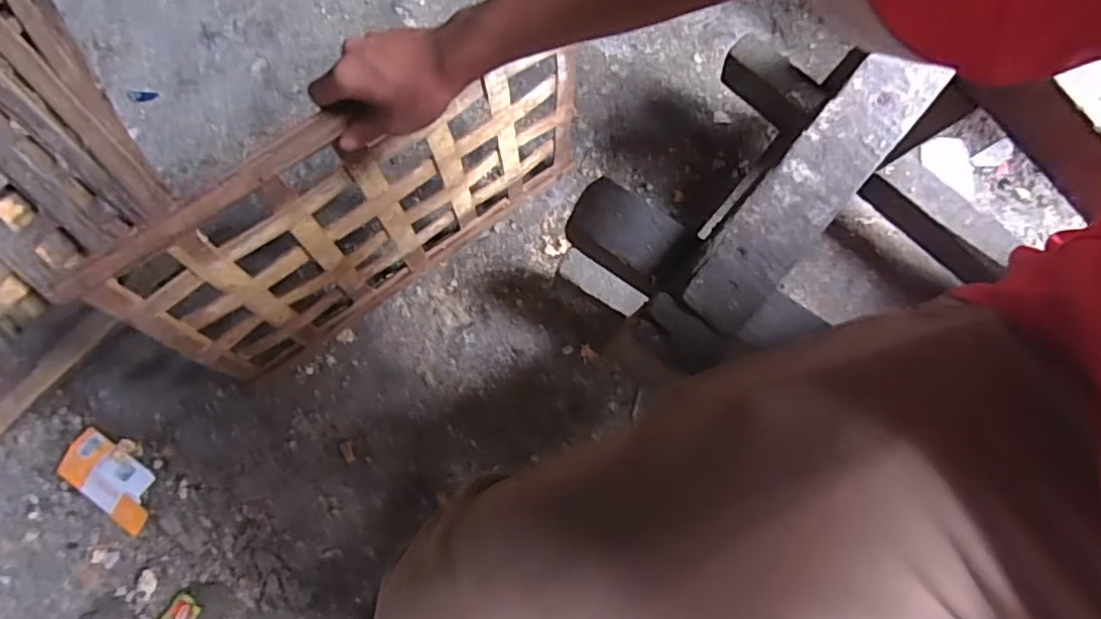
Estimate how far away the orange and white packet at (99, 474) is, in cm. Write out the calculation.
Edges: (66, 449), (148, 518)
True size ≈ 12.4 cm
Apparent size = sqrt((148 - 66)^2 + (518 - 449)^2) = 107 px
Focal length ≈ 620 px
Distance = focal length * true size / apparent size = 620 * 12.4 / 107 = 71.9 cm
